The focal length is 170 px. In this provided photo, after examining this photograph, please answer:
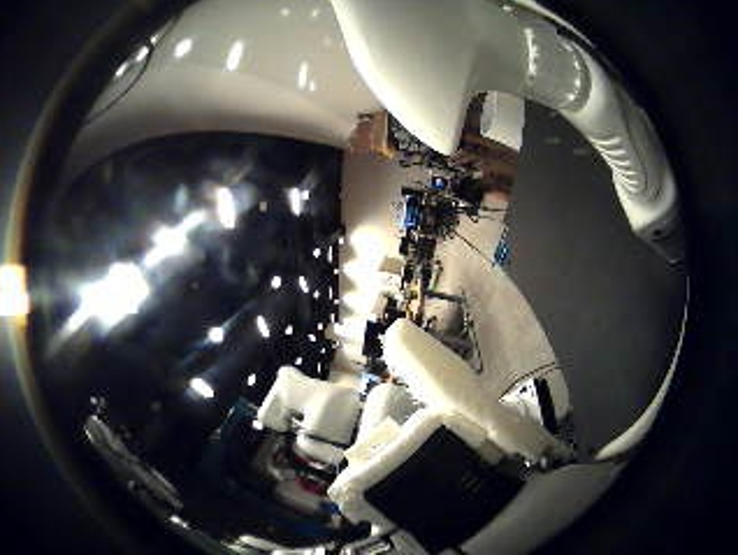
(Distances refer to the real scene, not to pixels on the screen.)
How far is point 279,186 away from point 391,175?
316.3cm

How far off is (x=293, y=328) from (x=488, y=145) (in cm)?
552.6

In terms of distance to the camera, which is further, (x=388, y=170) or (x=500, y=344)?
(x=388, y=170)

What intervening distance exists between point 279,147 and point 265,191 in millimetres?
1098

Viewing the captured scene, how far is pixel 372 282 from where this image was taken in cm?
633.1

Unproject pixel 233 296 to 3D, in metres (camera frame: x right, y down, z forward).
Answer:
(-2.660, 0.385, 2.902)

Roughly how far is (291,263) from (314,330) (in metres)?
2.670

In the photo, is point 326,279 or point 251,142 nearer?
point 251,142

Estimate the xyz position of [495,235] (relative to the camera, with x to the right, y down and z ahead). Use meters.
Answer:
(1.466, -0.474, 1.729)

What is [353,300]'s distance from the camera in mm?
6835

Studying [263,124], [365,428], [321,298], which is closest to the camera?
[365,428]

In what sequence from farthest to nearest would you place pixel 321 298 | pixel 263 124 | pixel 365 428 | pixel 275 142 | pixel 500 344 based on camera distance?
pixel 321 298, pixel 275 142, pixel 263 124, pixel 500 344, pixel 365 428

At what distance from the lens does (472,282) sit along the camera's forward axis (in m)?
2.149

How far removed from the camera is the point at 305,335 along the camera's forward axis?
5355 mm

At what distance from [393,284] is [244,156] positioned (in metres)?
5.459

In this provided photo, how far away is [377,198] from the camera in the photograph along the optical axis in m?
5.190

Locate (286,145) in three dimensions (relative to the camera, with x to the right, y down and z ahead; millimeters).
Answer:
(-1901, -3038, 3164)

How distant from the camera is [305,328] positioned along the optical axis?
5314mm

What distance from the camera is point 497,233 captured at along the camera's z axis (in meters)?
1.683

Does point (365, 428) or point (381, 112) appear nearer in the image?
point (365, 428)

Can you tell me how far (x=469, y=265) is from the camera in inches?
91.40

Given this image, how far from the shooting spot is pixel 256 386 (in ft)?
11.885

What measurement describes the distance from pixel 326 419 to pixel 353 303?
666.6cm
